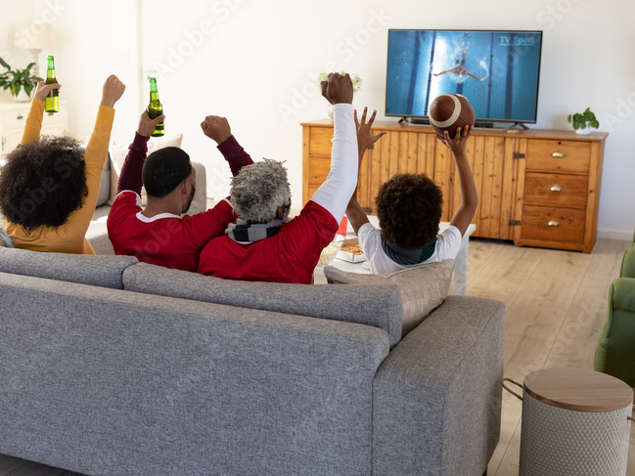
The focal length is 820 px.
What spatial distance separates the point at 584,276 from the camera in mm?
5355

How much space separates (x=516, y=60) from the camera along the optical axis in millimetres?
6176

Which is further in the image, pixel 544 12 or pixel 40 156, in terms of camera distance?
pixel 544 12

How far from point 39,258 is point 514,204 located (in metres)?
4.25

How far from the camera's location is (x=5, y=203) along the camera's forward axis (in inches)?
104

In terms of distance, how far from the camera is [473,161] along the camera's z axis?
6.16 meters

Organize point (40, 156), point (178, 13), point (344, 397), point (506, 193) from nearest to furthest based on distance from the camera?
point (344, 397)
point (40, 156)
point (506, 193)
point (178, 13)

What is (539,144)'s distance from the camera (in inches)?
235

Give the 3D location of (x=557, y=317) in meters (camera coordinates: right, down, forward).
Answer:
(1.27, 0.42, 4.49)

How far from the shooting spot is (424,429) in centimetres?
201

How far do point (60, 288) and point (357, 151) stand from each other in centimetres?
95

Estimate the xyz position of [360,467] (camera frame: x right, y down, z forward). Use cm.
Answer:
(11, 58, 210)

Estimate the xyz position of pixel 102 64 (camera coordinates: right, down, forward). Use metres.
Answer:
(-2.06, -1.66, 7.74)

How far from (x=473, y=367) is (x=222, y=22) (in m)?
5.62

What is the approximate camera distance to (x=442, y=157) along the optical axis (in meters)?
6.25

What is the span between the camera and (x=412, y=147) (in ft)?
20.7

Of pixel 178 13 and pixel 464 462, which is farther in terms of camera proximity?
pixel 178 13

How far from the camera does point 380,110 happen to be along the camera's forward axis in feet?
22.5

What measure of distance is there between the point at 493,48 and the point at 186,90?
2.84m

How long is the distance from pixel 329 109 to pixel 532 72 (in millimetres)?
1722

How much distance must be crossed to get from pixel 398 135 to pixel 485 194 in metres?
0.79

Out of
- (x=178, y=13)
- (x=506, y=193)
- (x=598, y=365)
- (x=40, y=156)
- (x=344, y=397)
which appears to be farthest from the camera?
(x=178, y=13)

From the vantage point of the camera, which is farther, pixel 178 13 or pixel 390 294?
pixel 178 13
